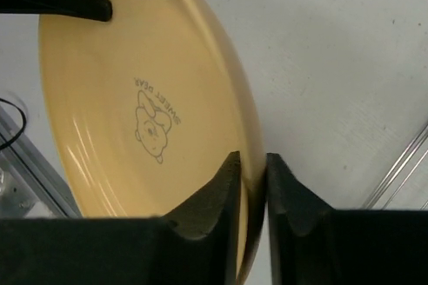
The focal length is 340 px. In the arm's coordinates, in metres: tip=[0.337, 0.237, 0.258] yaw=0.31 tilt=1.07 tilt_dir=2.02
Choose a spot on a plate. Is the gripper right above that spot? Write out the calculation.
Plate: at (139, 97)
Where the gripper would land: (309, 174)
Offset right in the picture ≈ -0.076 m
Offset up in the picture ≈ 0.040 m
Picture right, in the arm's axes = (cos(yaw), sin(yaw)) = (cos(0.31), sin(0.31)) = (0.952, 0.305)
Picture up, in the arm's axes = (-sin(yaw), cos(yaw)) = (-0.305, 0.952)
Move = offset right × picture right + offset up × picture up = -0.076 × (0.952, 0.305) + 0.040 × (-0.305, 0.952) = (-0.085, 0.015) m
New position = tip + move = (0.337, 0.237) + (-0.085, 0.015) = (0.252, 0.252) m
Length of the move = √((-0.085)² + 0.015²) = 0.086 m
Lined up (within 0.02 m)? 0.086 ≥ 0.02, so no
